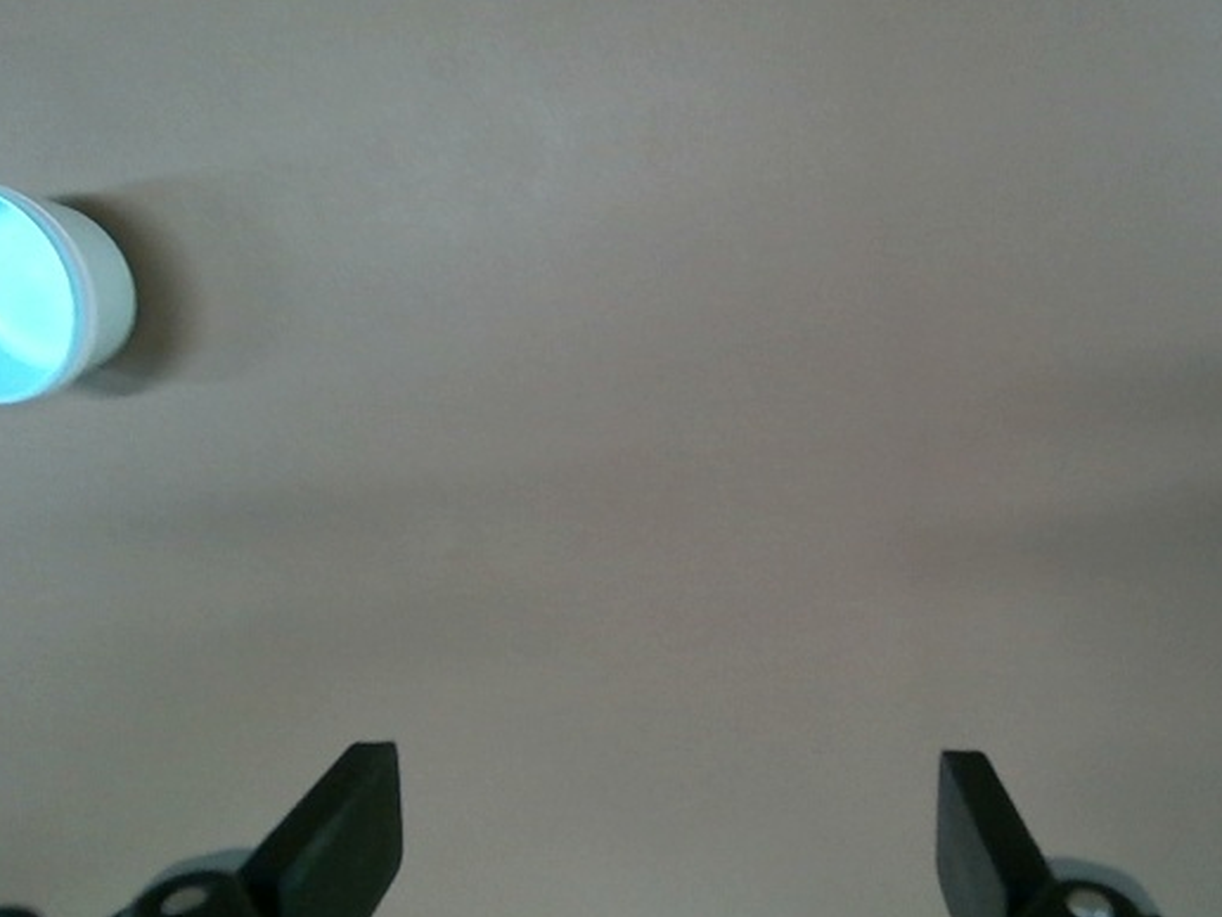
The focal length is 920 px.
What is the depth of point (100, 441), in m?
0.57
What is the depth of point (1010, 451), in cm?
49.8
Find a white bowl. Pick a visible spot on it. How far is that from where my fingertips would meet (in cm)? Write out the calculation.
Where the fingertips would meet: pixel (677, 766), depth ≈ 16.4 cm
White bowl: pixel (55, 297), depth ≈ 53.8 cm
Ahead = object depth - fingertip depth = 53.8 - 16.4 = 37.4 cm
Right of the fingertips ≈ -39.4 cm
Down from the fingertips ≈ -14.0 cm
Total distance = √(ahead² + right² + down²) = √(37.4² + (-39.4)² + (-14.0)²) = 56.1 cm
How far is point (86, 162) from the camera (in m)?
0.53
